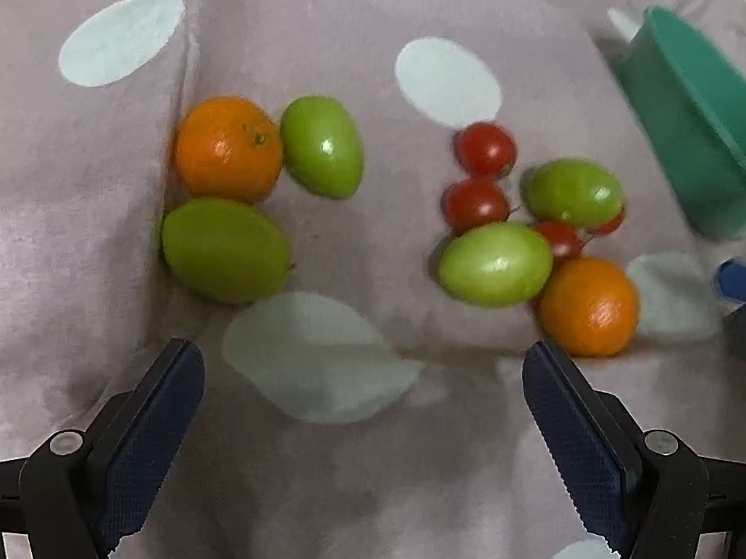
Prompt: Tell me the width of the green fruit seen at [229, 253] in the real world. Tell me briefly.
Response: 4.5 centimeters or so.

